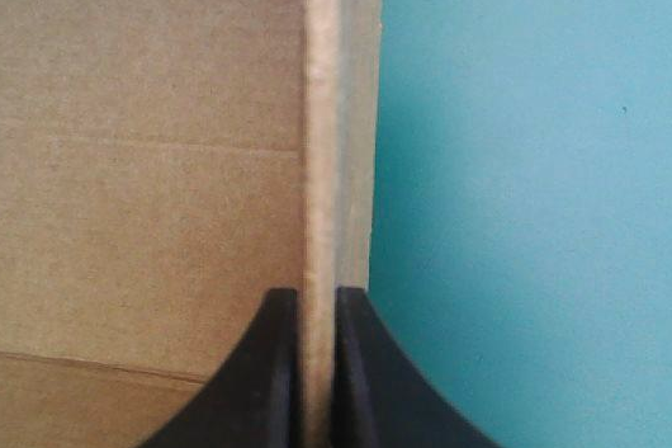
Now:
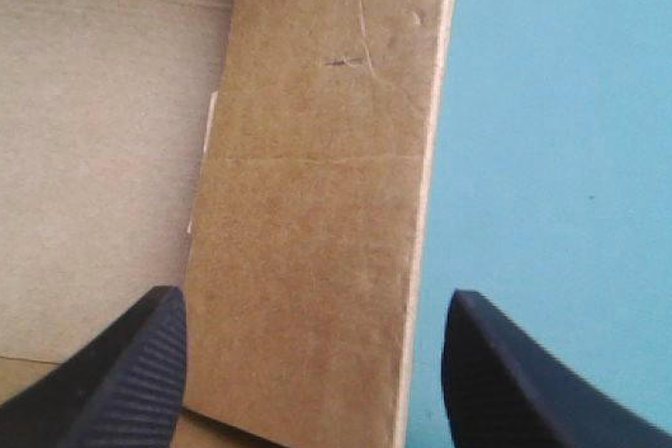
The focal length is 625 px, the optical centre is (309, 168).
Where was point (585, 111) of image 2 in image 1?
[621, 19]
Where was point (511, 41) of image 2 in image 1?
out of view
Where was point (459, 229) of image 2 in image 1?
[481, 142]
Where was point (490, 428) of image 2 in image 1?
on the gripper
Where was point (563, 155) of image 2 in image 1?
[595, 66]
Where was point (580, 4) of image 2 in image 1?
out of view
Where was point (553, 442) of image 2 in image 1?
on the gripper
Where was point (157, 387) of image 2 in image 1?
on the gripper
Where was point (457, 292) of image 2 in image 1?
on the gripper
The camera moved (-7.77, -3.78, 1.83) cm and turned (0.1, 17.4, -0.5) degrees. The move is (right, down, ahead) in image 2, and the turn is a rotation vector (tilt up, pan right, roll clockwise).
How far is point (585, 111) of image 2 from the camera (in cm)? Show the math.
Match in image 1: (621, 19)
Lens distortion: small
With the camera's turn undone = (621, 19) rotated by (-0.1, -17.4, 0.5) degrees = (410, 36)
Disparity in x = 410 − 585 = -175 px
Pixels from centre = 410 − 309 = 101 px
Depth = (focal length × move right − pixels from centre × move ahead) ÷ disparity = (625 × (-7.77) − 101 × 1.83) ÷ (-175) = (-4856.25 − 184.83) ÷ (-175) = -5041.08 ÷ (-175) = 28.8 cm
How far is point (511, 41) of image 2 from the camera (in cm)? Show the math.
Match in image 1: out of view, so can't triangulate
Estimated depth ≈ 29.2 cm
